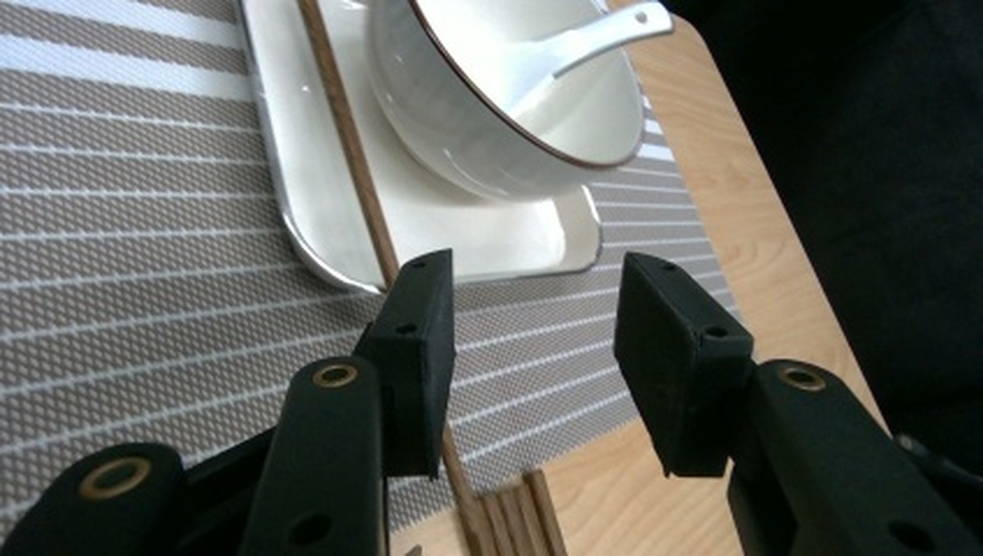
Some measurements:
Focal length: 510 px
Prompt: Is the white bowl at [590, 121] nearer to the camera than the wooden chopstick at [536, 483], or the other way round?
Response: wooden chopstick

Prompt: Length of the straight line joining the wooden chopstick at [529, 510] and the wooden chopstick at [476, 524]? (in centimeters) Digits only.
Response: 2.3

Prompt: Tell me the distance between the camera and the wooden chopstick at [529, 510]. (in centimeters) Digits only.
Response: 17.9

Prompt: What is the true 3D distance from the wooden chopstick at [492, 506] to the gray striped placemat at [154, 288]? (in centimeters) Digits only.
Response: 12.4

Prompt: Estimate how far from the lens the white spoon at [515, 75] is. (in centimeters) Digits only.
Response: 20.7

